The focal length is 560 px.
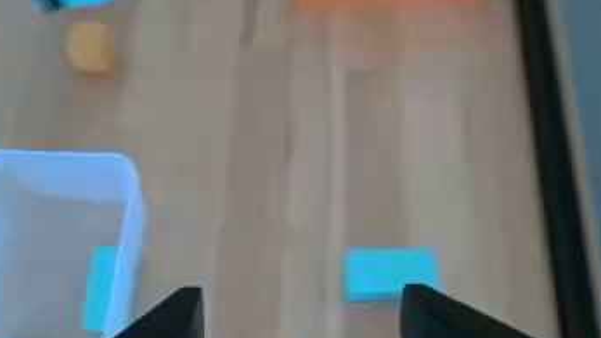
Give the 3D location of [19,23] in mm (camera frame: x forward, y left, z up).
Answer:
(526, 268, 139)

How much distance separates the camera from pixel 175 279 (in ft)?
1.36

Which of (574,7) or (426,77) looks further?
(574,7)

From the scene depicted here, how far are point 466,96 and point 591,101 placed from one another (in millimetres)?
1129

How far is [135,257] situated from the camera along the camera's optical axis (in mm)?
409

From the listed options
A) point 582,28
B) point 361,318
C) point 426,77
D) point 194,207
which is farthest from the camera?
point 582,28

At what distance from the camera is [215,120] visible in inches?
18.90

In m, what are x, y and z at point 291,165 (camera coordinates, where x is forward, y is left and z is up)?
(0.460, 0.008, 0.002)

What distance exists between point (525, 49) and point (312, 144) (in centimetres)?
20.3

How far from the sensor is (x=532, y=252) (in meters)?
0.43

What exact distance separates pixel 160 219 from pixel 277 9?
0.23m

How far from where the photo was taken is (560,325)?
1.301ft

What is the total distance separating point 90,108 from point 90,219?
0.351 feet

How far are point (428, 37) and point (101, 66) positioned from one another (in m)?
0.29

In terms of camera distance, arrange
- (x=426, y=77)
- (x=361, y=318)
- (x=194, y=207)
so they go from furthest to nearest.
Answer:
1. (x=426, y=77)
2. (x=194, y=207)
3. (x=361, y=318)

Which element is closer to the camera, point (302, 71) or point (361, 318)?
point (361, 318)

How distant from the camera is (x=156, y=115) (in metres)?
0.48

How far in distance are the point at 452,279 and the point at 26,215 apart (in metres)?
0.34

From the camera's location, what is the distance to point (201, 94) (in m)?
0.49

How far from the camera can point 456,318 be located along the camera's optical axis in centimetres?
9.0

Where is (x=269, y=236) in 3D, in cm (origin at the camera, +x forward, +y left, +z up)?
(43.2, 2.5, -5.3)

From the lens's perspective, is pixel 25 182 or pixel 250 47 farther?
pixel 250 47

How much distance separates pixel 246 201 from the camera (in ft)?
1.46
